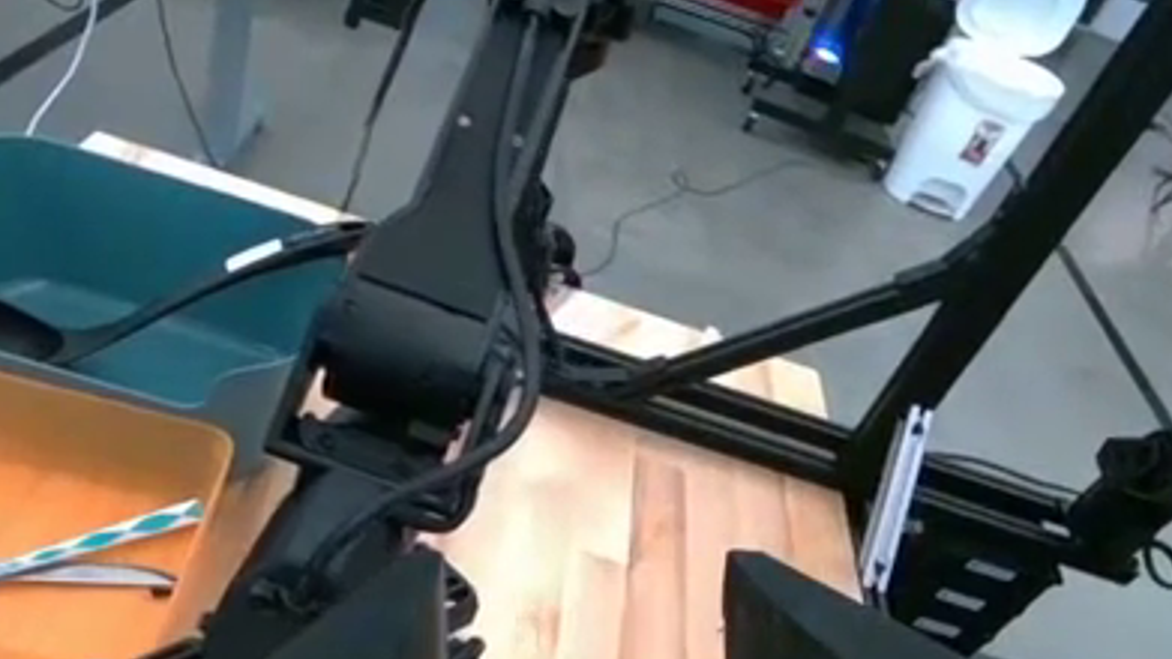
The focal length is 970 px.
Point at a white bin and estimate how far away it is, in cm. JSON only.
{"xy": [987, 97], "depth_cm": 352.7}
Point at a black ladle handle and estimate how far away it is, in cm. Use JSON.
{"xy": [322, 244], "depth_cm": 67.3}
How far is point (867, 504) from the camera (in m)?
0.845
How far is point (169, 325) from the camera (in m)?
0.754
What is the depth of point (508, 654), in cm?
62.5
